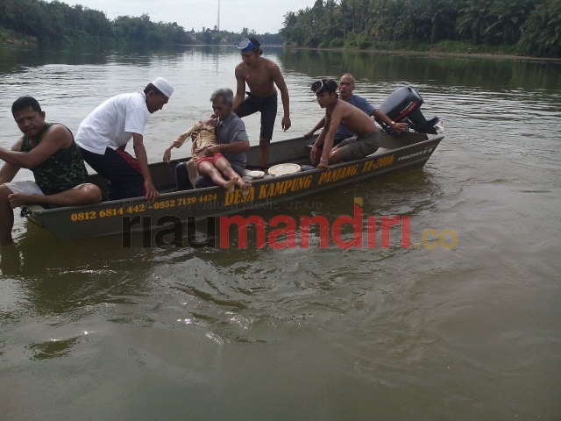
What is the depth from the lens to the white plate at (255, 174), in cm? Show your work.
Opposite edges: (245, 173), (264, 174)
True size across the view ~ 26.4 cm
Apparent size = sqrt((264 - 245)**2 + (174 - 173)**2) = 19 px
Focal length ~ 470 px
Distance = focal length * true size / apparent size = 470 * 26.4 / 19 = 653.1 cm
